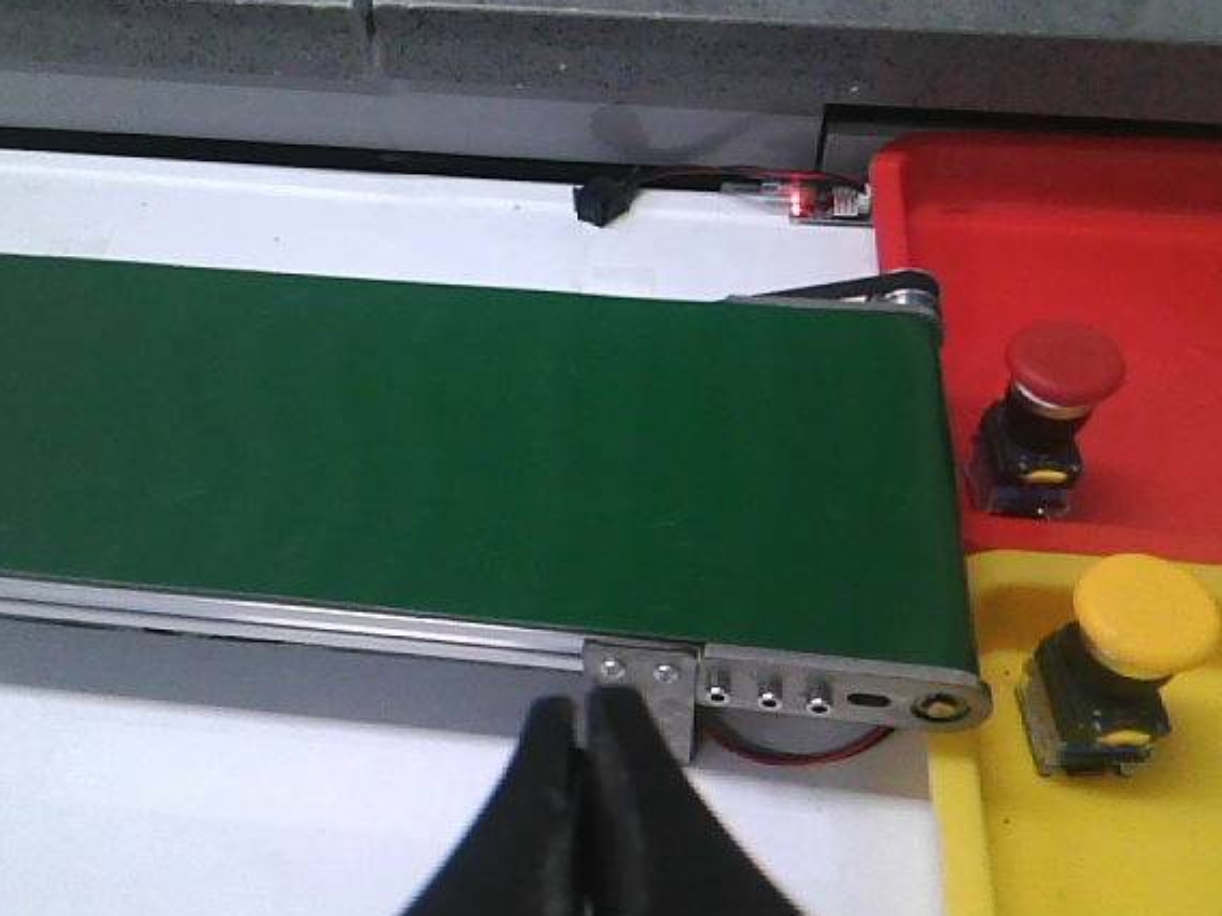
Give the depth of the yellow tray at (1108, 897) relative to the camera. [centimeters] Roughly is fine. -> 31 centimeters
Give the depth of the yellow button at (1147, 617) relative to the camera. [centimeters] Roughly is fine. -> 29 centimeters
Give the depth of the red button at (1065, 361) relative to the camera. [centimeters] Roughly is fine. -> 35 centimeters
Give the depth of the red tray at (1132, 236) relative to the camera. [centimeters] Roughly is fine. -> 51 centimeters
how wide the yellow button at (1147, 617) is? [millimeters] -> 35 millimeters
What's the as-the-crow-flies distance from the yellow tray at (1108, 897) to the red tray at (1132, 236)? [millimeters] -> 326 millimeters
